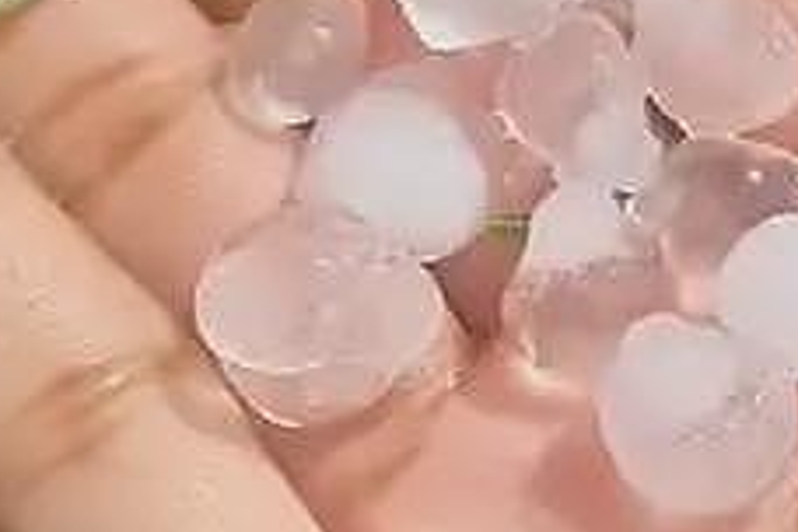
The distance from the camera to the round hailstone at pixel (316, 316) is 0.36 m.
The picture puts the pile of hailstones at a depth of 0.37 m.
